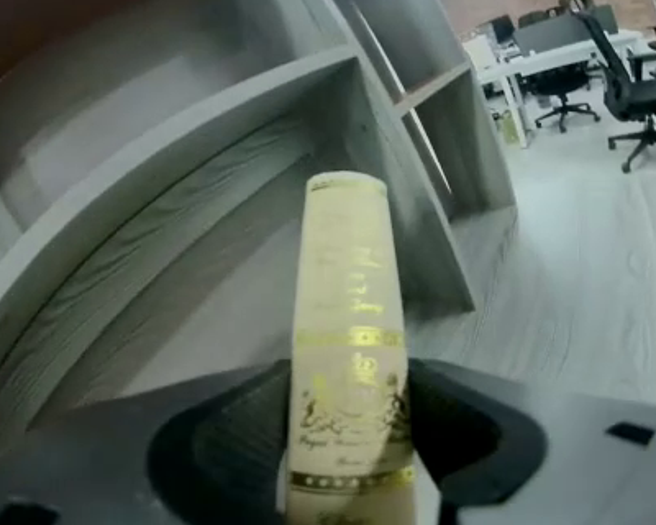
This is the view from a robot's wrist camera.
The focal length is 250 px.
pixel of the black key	no black key in view
pixel (273, 109) distance to camera	188 millimetres
more distant of pixel (484, 351) / the cream book	pixel (484, 351)
